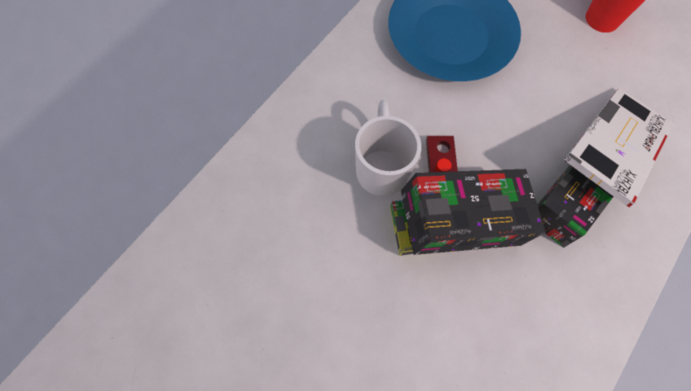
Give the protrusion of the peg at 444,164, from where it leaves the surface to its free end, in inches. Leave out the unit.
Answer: 0.5
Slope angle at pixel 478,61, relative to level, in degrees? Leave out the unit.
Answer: 22
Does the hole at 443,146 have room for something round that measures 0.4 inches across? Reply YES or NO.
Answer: YES
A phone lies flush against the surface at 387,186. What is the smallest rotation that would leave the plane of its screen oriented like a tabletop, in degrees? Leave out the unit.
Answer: 86
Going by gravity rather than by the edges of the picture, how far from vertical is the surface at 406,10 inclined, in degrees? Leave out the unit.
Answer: 64
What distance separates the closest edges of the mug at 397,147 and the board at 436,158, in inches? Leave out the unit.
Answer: 1.0
